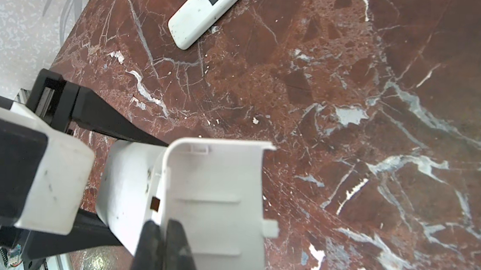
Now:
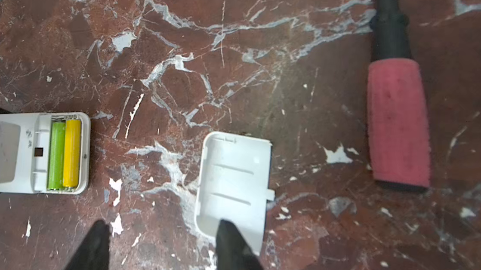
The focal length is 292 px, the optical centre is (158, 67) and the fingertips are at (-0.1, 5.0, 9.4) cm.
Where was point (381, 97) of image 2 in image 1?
out of view
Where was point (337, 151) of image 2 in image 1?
out of view
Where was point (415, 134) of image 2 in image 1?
out of view
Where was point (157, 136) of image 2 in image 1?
[379, 231]
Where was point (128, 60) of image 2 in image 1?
[353, 137]
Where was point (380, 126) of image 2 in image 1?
out of view
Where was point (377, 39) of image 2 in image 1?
out of view
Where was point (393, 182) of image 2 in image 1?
out of view
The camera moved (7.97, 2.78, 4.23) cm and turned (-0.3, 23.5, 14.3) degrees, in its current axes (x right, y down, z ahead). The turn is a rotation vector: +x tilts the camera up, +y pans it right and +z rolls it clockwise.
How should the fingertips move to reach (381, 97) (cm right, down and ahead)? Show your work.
Same point in image 1: out of view, so can't triangulate
Depth by eye ≈ 13.7 cm
Right of the camera = (x - centre x) × depth / focal length = (381 - 158) × 13.7 / 292 = 10.5 cm
Down from the camera = (y - centre y) × depth / focal length = (97 - 67) × 13.7 / 292 = 1.4 cm
Offset = (right, down, depth) - fingertips = (10.5, 1.4, 13.7) - (-0.1, 5.0, 9.4) = (10.6, -3.6, 4.3) cm
Between the fingers? no
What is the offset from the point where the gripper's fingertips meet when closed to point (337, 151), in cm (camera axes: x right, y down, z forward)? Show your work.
Same point in image 1: out of view, so can't triangulate
Depth by eye ≈ 15.5 cm
Right of the camera ≈ 9.5 cm
Down from the camera ≈ 4.2 cm
Offset = (right, down, depth) - fingertips = (9.5, 4.2, 15.5) - (-0.1, 5.0, 9.4) = (9.6, -0.8, 6.1) cm
Between the fingers? no
